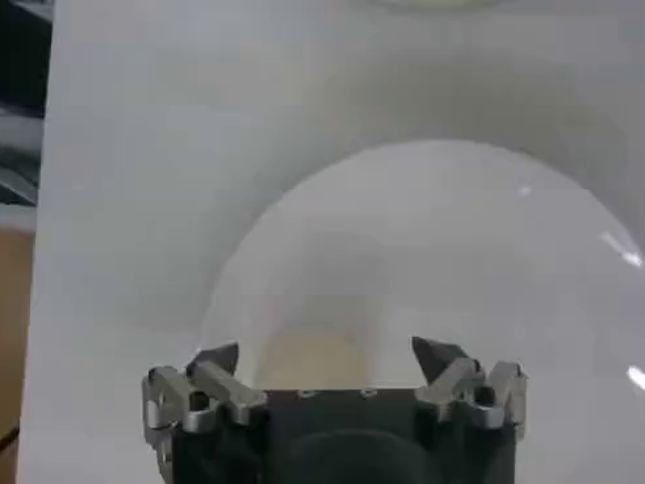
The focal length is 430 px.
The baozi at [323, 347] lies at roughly 29 centimetres from the camera.
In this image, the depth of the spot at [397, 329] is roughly 29 centimetres.
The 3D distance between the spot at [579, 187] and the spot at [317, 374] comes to 21 centimetres.
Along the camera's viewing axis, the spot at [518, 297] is 30 centimetres out.
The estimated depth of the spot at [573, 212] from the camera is 28 centimetres.
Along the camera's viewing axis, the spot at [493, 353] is 30 centimetres out.
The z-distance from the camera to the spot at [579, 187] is 28 centimetres.
